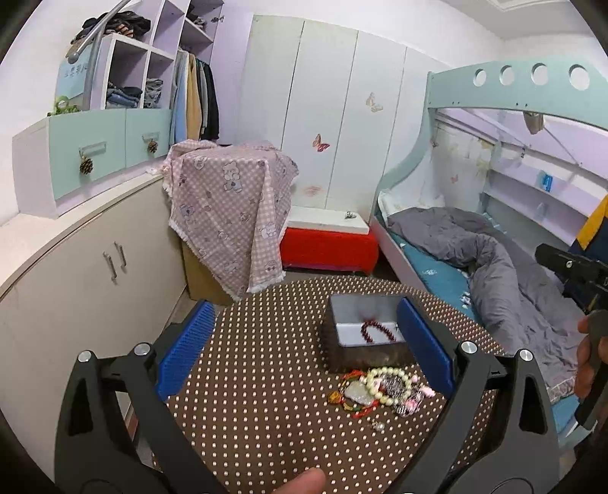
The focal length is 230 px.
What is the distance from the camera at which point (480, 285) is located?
2.696 ft

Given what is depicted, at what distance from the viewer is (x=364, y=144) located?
1.604 meters

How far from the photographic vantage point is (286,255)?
1.558 meters

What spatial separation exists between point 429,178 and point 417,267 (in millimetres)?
979

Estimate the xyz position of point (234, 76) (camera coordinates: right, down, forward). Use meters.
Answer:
(-0.478, -1.069, 1.267)

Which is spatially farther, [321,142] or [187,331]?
[321,142]

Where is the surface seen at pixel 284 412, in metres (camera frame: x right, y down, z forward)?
(-0.024, 0.204, 0.213)

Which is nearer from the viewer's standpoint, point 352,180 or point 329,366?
point 329,366

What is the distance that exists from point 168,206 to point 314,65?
1320 millimetres

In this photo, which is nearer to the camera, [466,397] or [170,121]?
[466,397]

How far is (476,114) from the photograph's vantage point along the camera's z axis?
1.114 meters

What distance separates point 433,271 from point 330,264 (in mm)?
725

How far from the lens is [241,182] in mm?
956

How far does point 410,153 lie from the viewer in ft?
5.337

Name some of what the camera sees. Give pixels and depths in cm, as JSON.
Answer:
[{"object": "pale stone pendant", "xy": [355, 391], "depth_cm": 24.1}]

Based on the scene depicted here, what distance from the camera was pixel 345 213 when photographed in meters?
1.761

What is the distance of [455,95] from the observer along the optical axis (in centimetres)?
107.3

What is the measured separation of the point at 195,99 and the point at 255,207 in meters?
0.708
